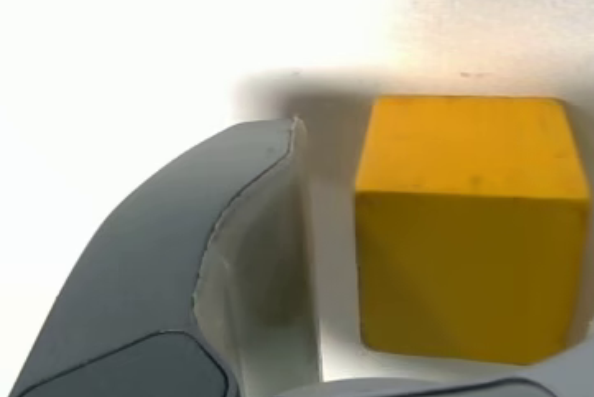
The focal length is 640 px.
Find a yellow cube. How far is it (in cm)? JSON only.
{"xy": [471, 221], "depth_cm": 11.0}
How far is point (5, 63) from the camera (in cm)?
16.1
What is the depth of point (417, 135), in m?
0.126
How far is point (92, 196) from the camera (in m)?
0.179
